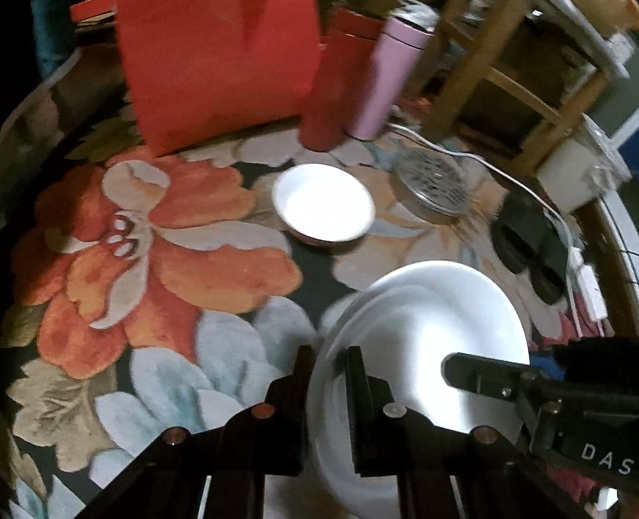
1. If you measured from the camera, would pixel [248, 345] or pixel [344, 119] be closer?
pixel [248, 345]
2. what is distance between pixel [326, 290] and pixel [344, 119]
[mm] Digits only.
250
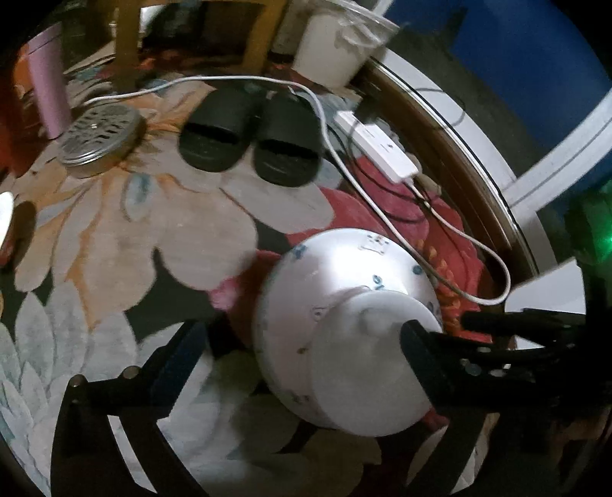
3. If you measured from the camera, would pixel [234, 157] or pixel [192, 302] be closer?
pixel [192, 302]
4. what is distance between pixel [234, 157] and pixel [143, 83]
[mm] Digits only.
328
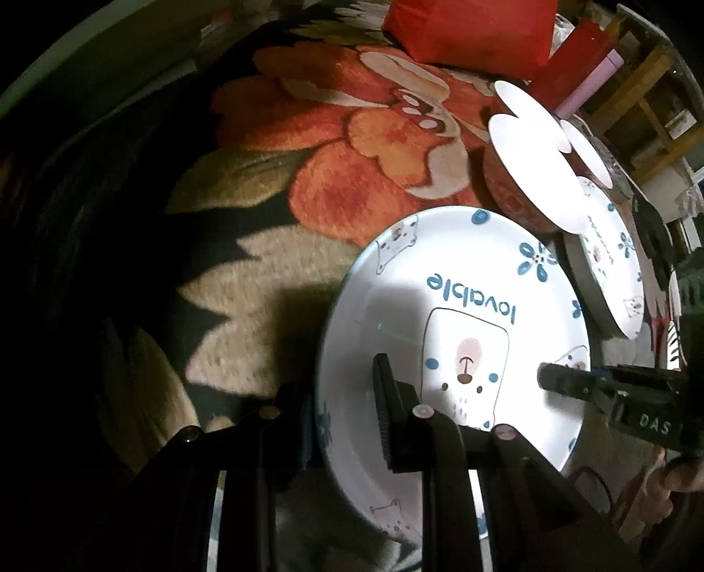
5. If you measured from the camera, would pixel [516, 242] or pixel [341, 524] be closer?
pixel [341, 524]
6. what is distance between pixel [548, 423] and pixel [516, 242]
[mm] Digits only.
125
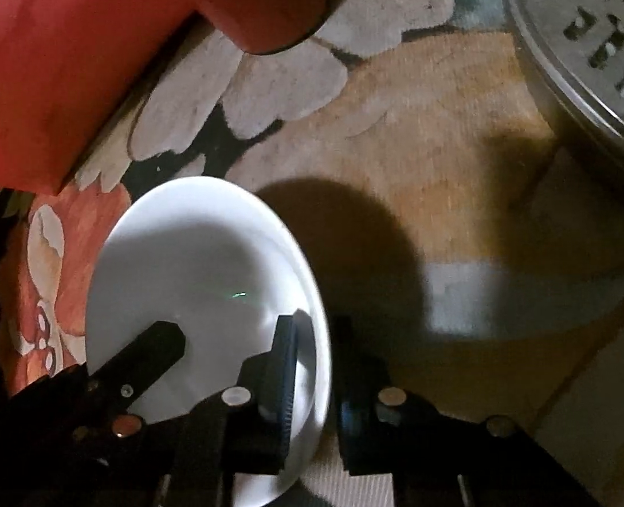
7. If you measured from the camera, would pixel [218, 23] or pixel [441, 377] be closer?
pixel [441, 377]
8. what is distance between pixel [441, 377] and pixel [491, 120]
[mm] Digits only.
98
